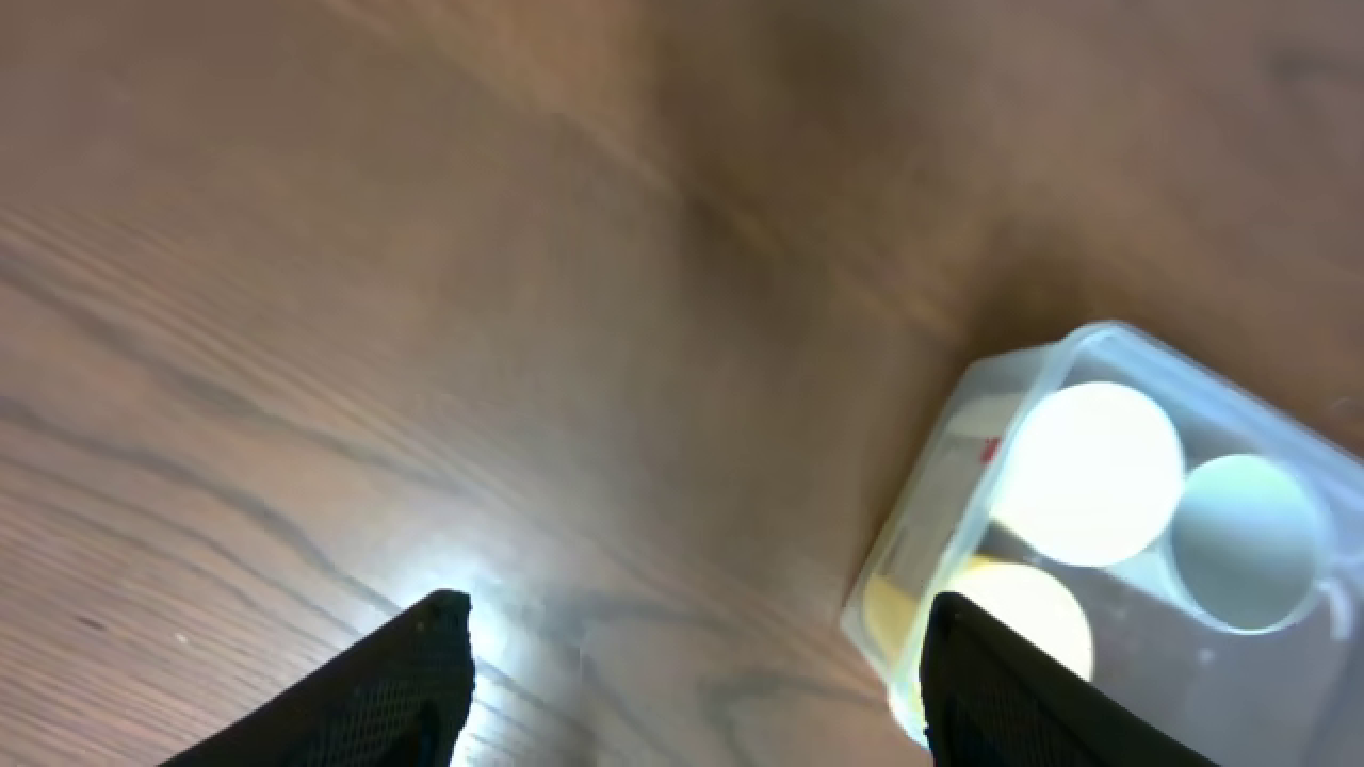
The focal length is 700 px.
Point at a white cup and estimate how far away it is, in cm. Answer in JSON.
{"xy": [1092, 476], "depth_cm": 28.6}
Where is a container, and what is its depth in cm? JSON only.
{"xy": [1220, 595], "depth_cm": 29.8}
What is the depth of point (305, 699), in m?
0.06
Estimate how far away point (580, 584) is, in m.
0.34
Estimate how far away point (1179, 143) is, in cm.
38.8
